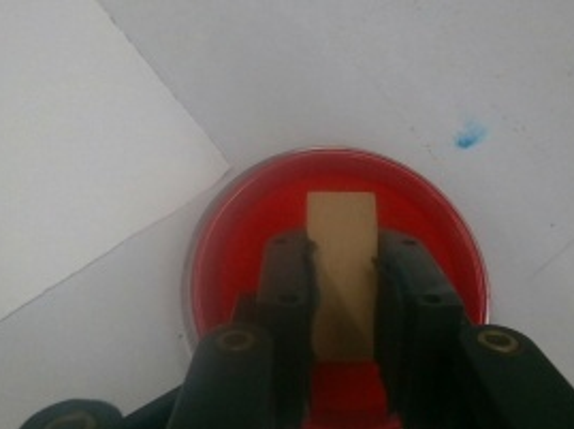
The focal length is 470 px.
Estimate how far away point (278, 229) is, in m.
0.12
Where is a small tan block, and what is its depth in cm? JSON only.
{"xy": [342, 227], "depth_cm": 9.8}
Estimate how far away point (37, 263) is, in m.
0.13
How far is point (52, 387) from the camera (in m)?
0.12
